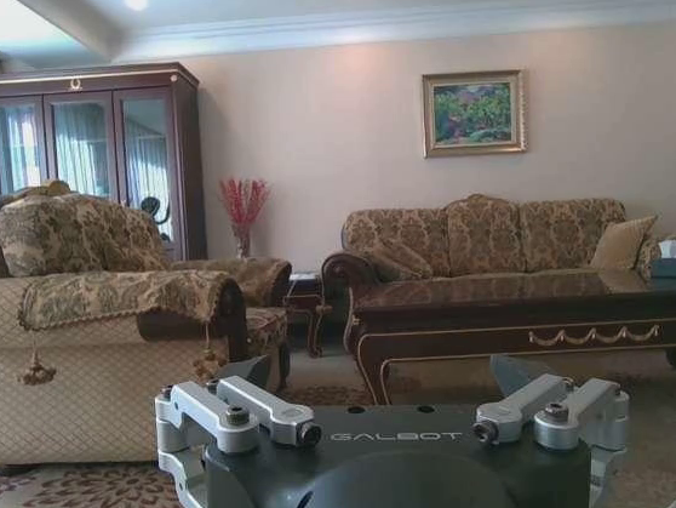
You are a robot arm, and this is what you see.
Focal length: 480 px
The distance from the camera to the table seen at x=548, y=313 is 1626 millimetres.
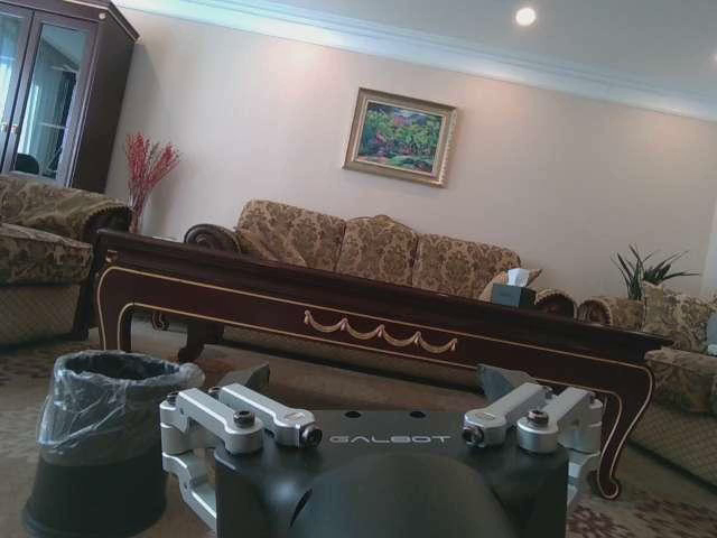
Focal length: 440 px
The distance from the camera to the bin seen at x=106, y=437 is 689 millimetres.
